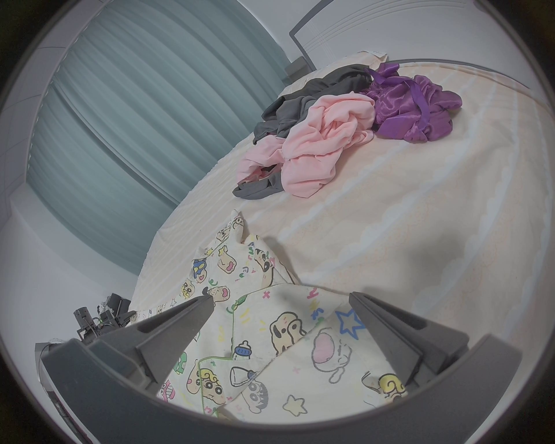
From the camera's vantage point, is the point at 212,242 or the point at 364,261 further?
the point at 212,242

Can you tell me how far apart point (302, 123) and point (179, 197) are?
1.553 m

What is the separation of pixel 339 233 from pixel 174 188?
161.0cm

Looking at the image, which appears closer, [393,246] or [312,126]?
[393,246]

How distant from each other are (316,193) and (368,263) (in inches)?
4.94

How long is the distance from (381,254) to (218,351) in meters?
0.217

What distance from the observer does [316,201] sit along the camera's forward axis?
20.5 centimetres

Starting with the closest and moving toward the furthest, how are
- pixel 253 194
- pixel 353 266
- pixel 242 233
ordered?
pixel 353 266
pixel 242 233
pixel 253 194

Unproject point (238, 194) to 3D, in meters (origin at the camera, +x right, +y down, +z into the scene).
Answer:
(-0.090, -0.066, 0.341)

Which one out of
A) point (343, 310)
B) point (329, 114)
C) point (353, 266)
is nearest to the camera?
point (343, 310)

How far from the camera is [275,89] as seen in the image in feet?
3.659

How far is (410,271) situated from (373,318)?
0.067 m

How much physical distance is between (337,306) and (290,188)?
170 millimetres

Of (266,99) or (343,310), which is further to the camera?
(266,99)

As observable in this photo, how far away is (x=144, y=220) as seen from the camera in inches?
52.18

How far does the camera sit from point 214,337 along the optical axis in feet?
0.527

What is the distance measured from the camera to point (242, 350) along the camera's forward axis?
124 mm

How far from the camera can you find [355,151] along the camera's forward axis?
213mm

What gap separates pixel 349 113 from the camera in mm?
178

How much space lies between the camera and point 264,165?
0.275m

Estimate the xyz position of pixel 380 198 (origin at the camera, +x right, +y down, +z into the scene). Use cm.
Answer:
(11.5, -2.7, 14.5)

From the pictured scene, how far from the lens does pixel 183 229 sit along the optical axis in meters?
0.558

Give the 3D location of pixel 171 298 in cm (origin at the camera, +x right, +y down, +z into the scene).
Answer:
(-27.3, 19.5, 31.0)
